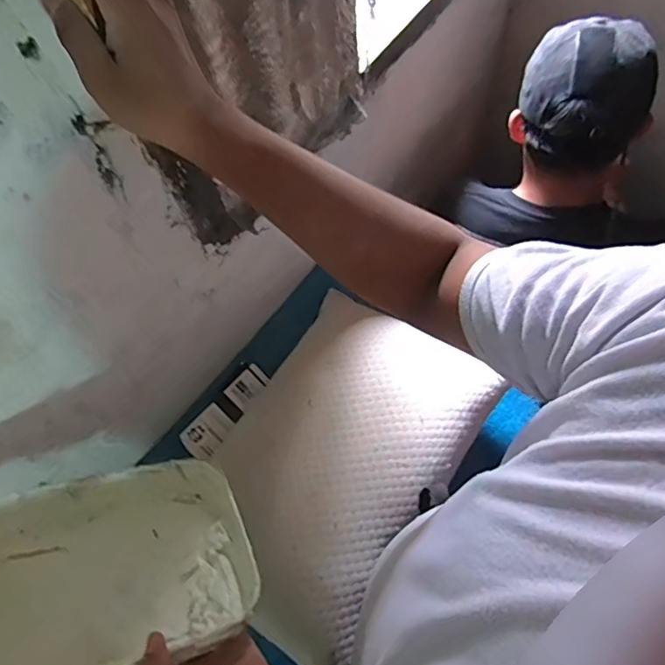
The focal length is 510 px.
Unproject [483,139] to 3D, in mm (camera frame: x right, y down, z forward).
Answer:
(374, -482, 1292)

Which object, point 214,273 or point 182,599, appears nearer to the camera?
point 182,599

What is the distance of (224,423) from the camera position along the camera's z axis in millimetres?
914

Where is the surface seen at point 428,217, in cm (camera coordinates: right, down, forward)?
(7.7, -9.4, 42.0)

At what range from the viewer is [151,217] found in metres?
0.60

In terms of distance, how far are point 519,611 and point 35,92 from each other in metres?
0.50

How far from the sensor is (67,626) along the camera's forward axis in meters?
0.46

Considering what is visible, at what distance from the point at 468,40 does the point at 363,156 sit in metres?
0.34

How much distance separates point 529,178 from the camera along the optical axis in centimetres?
86.8

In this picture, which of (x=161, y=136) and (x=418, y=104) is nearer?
(x=161, y=136)

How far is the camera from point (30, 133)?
427 millimetres

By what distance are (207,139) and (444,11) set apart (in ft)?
3.21

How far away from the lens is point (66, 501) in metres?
0.54

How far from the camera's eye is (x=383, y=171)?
1358 mm

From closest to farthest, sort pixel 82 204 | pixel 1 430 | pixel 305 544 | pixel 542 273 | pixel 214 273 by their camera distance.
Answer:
1. pixel 542 273
2. pixel 82 204
3. pixel 1 430
4. pixel 305 544
5. pixel 214 273

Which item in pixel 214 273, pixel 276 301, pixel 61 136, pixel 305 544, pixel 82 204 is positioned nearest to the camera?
pixel 61 136

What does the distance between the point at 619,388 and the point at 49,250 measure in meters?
0.51

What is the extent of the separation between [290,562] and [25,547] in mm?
315

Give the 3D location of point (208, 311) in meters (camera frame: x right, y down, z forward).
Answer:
(-0.201, -0.035, 0.819)

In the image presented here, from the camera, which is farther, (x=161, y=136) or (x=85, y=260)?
(x=85, y=260)

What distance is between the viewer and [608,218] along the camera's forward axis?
85.4cm

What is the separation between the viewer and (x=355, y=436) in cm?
73.2

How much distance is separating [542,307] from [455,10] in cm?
103.7
